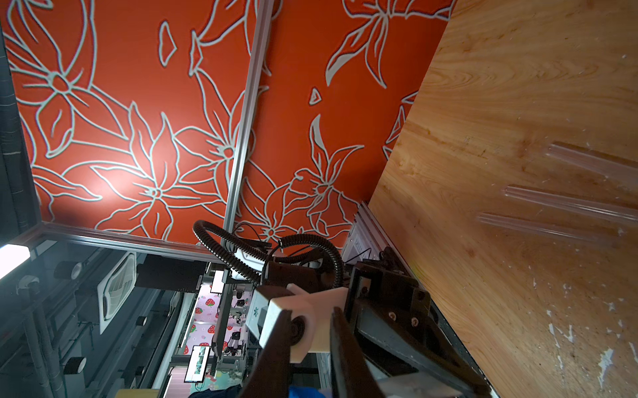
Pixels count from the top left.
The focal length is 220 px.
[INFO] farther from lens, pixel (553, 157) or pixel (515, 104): pixel (515, 104)
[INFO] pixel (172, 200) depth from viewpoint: 66.6 centimetres
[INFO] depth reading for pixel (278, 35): 54.1 centimetres
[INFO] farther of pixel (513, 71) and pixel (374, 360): pixel (513, 71)
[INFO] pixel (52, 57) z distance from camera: 48.9 centimetres
